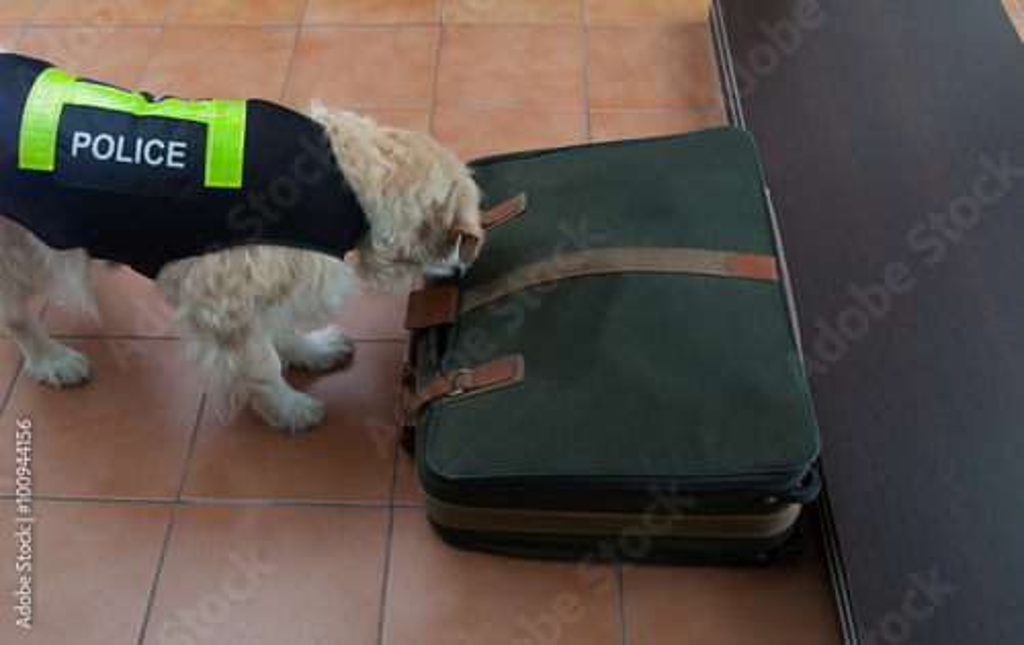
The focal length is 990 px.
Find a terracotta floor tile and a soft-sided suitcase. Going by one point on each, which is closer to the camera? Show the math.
Terracotta floor tile: at (312, 451), depth ≈ 150.1 cm
Soft-sided suitcase: at (615, 361), depth ≈ 125.5 cm
Compare the depths: 125.5 < 150.1
Closer to the camera: soft-sided suitcase
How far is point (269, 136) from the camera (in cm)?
120.4
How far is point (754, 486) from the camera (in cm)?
120.4
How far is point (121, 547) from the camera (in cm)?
141.9
